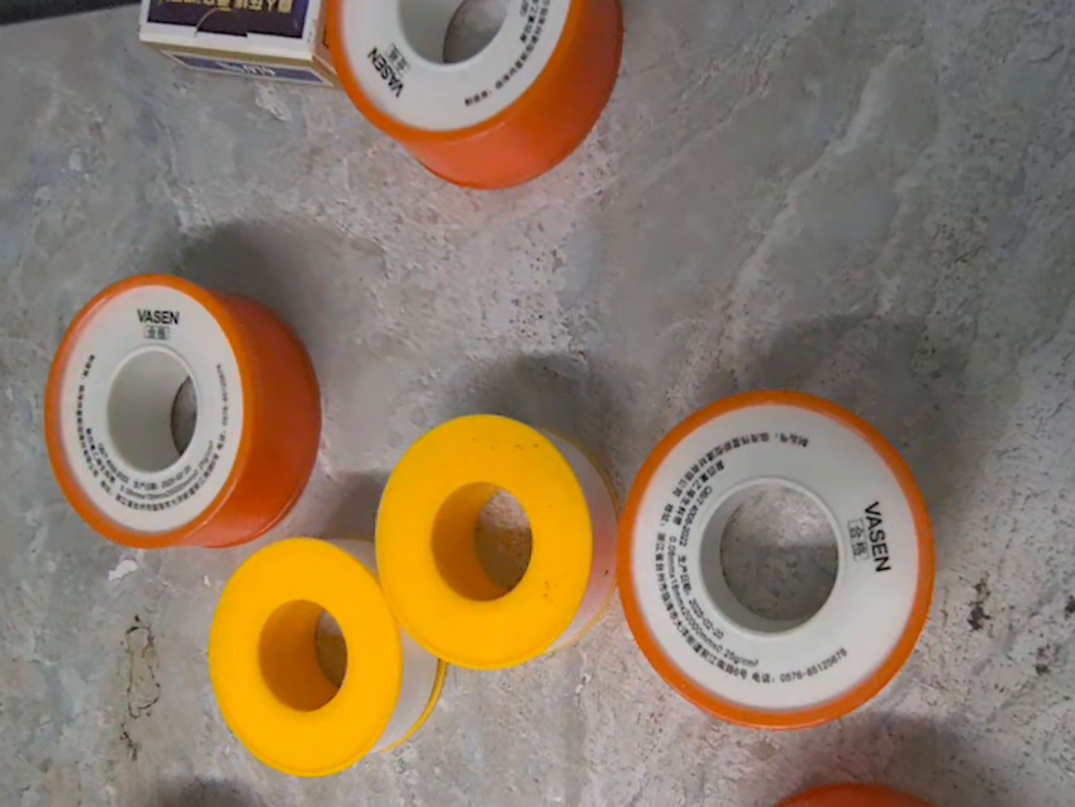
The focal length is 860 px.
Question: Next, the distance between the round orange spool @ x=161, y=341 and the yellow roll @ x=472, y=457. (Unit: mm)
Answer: Close to 97 mm.

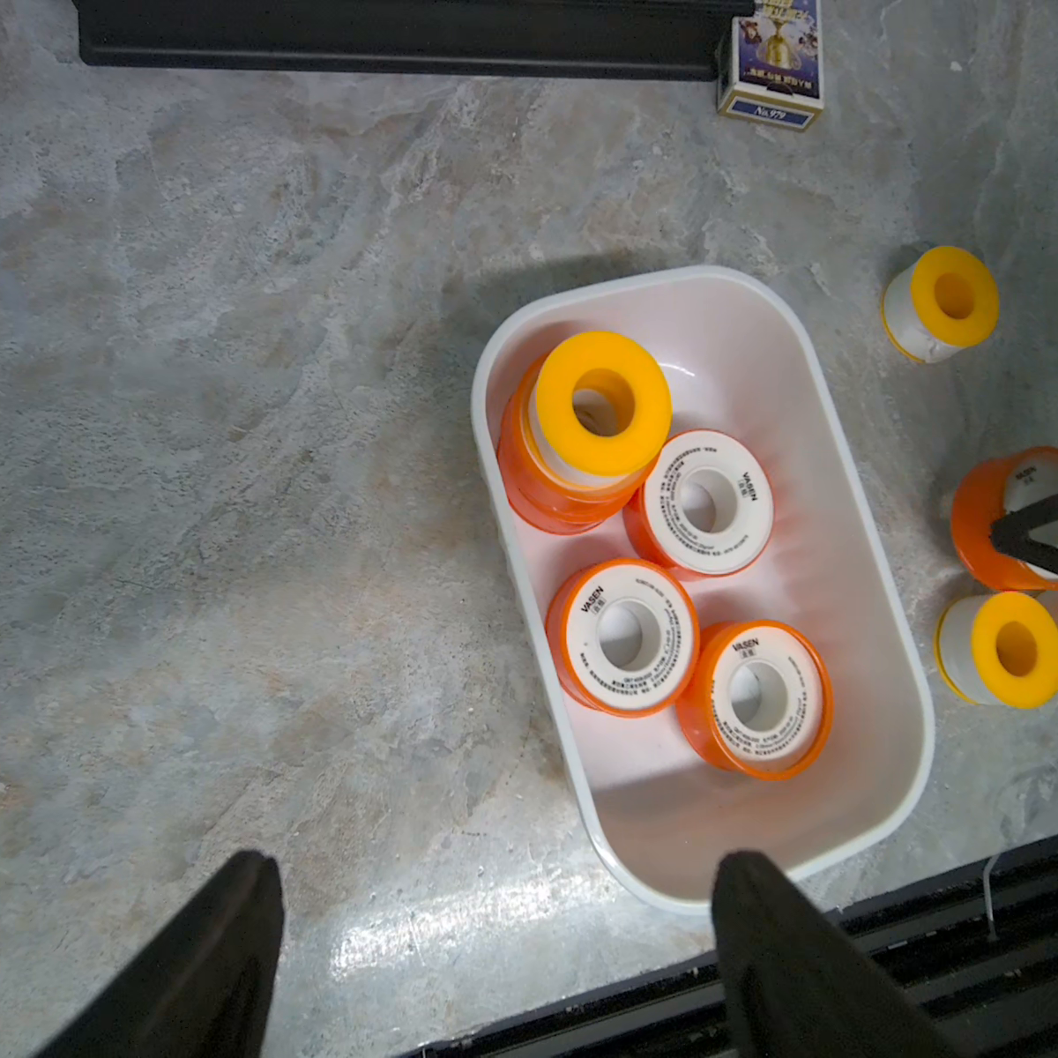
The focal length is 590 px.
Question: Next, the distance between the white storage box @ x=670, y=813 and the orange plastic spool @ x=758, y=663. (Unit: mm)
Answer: Close to 80 mm.

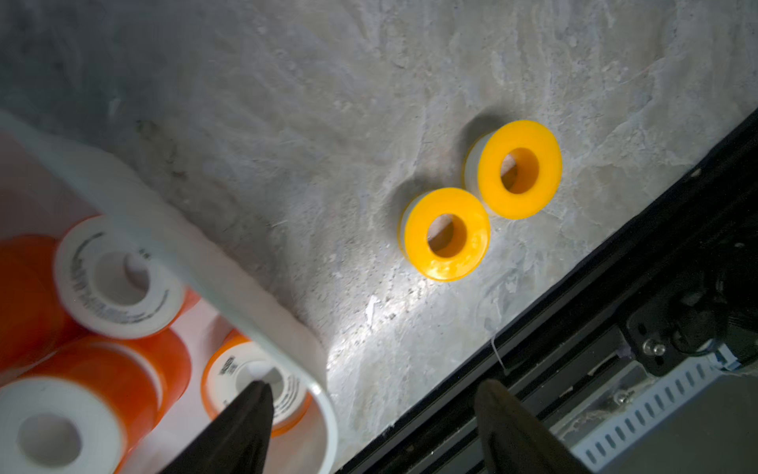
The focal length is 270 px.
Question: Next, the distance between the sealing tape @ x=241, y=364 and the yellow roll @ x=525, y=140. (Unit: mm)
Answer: Close to 226 mm.

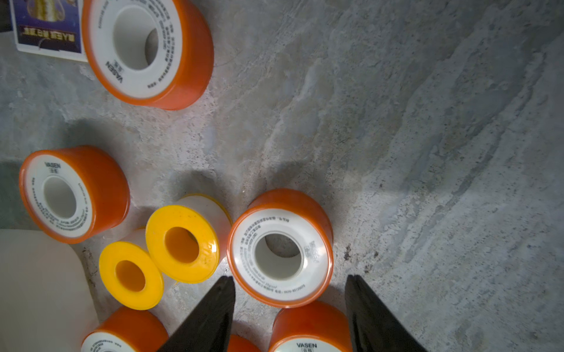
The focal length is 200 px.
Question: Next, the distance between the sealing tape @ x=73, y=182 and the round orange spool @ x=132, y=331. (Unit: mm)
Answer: Close to 138 mm.

